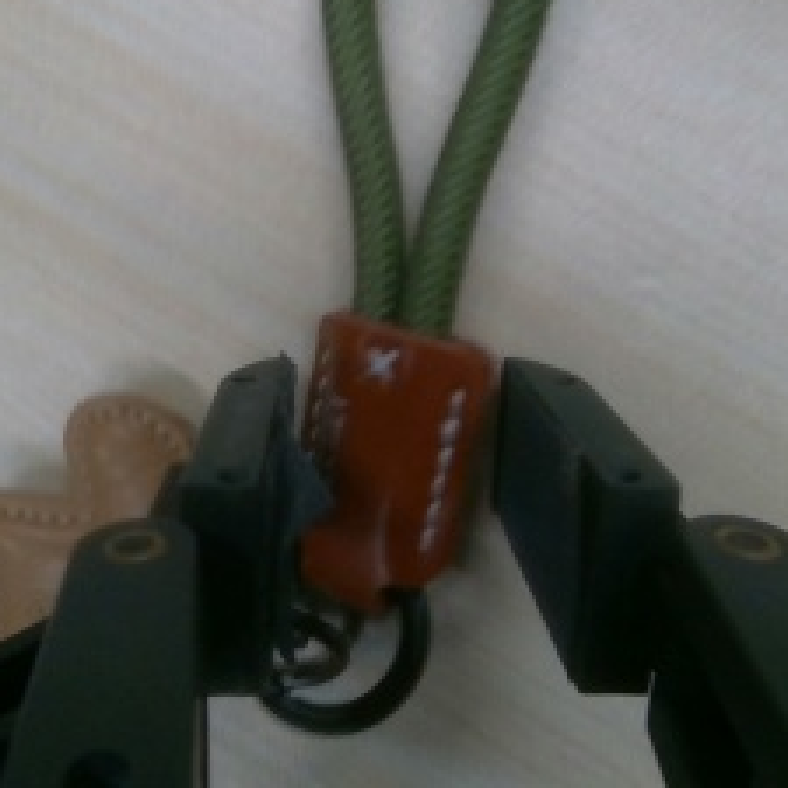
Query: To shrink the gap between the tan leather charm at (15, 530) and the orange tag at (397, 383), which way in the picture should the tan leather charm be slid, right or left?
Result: right
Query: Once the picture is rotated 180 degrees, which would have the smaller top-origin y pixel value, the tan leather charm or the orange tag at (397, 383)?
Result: the tan leather charm
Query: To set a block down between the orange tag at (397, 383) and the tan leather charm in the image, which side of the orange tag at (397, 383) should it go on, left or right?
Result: left
